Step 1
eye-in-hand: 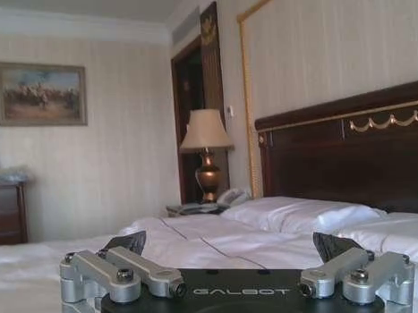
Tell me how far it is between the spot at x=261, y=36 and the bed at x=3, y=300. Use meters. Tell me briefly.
About 2.11 m apart.

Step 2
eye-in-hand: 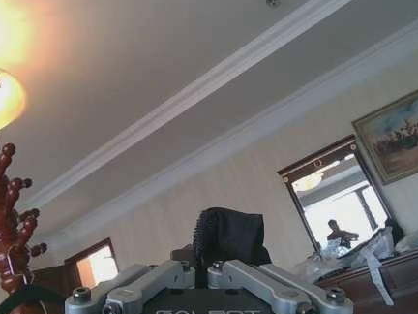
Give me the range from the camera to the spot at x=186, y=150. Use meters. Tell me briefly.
I'd say 4.05 m.

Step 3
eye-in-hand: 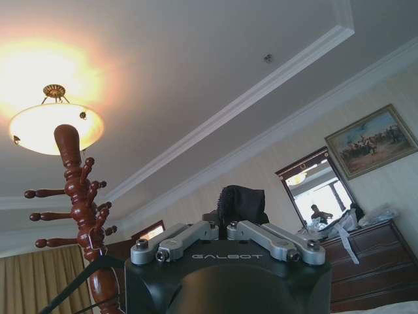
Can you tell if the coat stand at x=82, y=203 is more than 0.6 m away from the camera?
yes

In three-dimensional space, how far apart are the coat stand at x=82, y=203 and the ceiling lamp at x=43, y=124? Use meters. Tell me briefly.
Approximately 1.01 m.

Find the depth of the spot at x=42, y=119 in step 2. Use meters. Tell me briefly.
About 2.71 m.

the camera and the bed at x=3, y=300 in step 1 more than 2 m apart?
no

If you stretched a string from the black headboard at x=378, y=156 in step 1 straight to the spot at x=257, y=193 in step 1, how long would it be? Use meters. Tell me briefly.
Somewhere around 1.11 m.

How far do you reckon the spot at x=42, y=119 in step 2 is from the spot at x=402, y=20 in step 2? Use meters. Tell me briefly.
Best guess: 2.91 m.

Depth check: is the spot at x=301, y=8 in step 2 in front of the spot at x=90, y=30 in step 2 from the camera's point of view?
no

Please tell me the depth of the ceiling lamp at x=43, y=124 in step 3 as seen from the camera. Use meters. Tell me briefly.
It's about 1.61 m away.

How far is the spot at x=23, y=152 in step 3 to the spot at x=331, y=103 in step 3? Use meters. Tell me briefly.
Roughly 3.56 m.

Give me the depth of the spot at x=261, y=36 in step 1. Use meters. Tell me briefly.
2.41 m from the camera.

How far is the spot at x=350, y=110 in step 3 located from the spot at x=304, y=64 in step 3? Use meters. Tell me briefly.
It's about 1.09 m.

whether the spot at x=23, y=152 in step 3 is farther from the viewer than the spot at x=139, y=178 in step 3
no

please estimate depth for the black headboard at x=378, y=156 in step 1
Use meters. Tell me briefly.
About 1.56 m.

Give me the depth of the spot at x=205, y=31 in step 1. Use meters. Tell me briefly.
3.13 m, roughly.

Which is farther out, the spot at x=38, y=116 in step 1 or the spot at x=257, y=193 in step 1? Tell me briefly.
The spot at x=38, y=116 in step 1 is further away.

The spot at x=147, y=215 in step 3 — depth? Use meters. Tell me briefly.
The depth is 5.03 m.

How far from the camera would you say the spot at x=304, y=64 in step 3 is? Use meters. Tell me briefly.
The camera is 2.56 m from the spot at x=304, y=64 in step 3.

